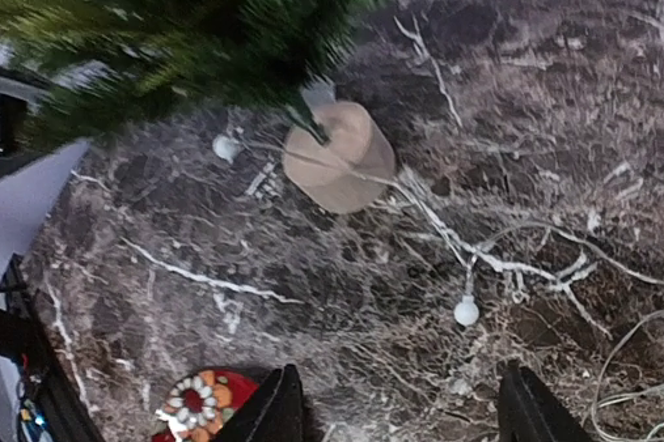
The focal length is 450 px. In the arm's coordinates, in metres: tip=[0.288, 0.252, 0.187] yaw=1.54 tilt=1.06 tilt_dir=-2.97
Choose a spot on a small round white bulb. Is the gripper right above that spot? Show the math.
Small round white bulb: at (468, 313)
Going straight down, the gripper lands at: (504, 407)
Offset right in the image ≈ -0.020 m
Offset up in the image ≈ 0.063 m
Image right, in the arm's axes = (cos(yaw), sin(yaw)) = (cos(1.54), sin(1.54)) = (0.031, 1.000)
Image up, in the arm's axes = (-sin(yaw), cos(yaw)) = (-1.000, 0.031)
Move = offset right × image right + offset up × image up = -0.020 × (0.031, 1.000) + 0.063 × (-1.000, 0.031) = (-0.064, -0.018) m
Target = tip + move = (0.288, 0.252) + (-0.064, -0.018) = (0.224, 0.234) m
Length of the move = √((-0.064)² + (-0.018)²) = 0.066 m
Lined up (within 0.02 m)? 0.066 ≥ 0.02, so no
